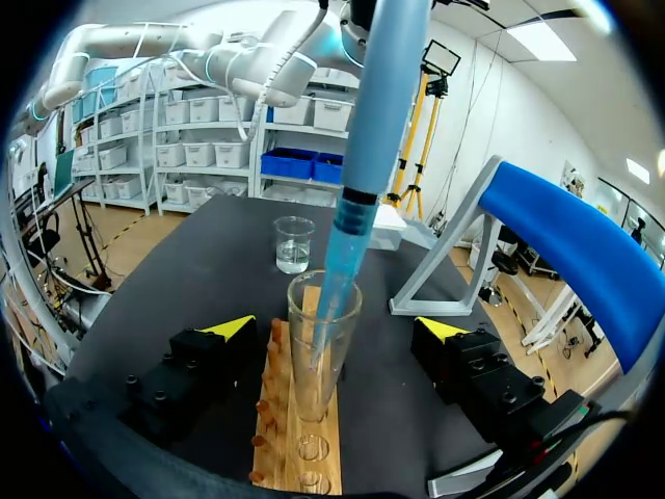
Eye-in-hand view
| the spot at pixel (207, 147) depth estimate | 154.5 cm |
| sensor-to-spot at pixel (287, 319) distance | 29.2 cm |
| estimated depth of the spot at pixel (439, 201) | 236.5 cm |
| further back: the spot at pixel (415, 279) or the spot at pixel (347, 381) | The spot at pixel (415, 279) |
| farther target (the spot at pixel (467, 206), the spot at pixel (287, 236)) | The spot at pixel (287, 236) |
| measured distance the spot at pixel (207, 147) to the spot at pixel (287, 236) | 181.2 cm |
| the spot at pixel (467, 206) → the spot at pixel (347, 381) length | 26.0 cm |
